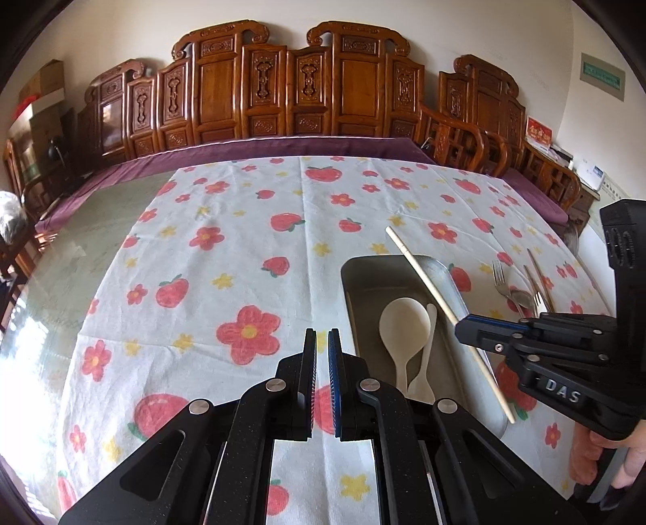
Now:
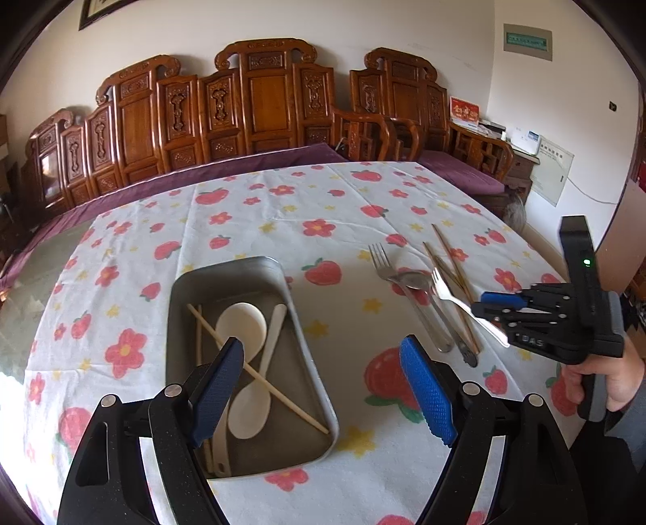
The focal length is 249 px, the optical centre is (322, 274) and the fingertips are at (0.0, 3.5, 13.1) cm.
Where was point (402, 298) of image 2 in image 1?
[515, 314]
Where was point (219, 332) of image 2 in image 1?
[383, 325]
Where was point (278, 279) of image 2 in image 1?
[437, 280]
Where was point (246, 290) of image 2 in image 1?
[395, 284]
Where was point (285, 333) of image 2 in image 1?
[436, 332]
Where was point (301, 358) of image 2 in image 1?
[452, 358]
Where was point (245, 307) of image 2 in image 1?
[411, 303]
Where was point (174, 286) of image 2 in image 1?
[338, 268]
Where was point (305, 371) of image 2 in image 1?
[456, 370]
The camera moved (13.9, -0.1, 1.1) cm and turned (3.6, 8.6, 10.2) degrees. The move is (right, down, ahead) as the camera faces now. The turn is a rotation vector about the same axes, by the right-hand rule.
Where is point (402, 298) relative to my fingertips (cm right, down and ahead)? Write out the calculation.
Same point in image 1: (515, 314)
Lens distortion: too large to triangulate
Depth by eye ≈ 29.8 cm
Right of the camera ≈ 9.9 cm
Down from the camera ≈ 2.9 cm
Offset = (right, down, depth) - fingertips = (9.9, 2.9, 29.8) - (0.0, 3.5, 13.1) = (9.9, -0.6, 16.7) cm
Would closing now pinch that exact spot? no
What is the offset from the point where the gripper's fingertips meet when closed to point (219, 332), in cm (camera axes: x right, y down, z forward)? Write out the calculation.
Same point in image 1: (383, 325)
Lens distortion: too large to triangulate
Depth by eye ≈ 23.2 cm
Right of the camera ≈ -10.4 cm
Down from the camera ≈ 5.8 cm
Offset = (right, down, depth) - fingertips = (-10.4, 5.8, 23.2) - (0.0, 3.5, 13.1) = (-10.4, 2.3, 10.1) cm
Would closing now pinch that exact spot? no
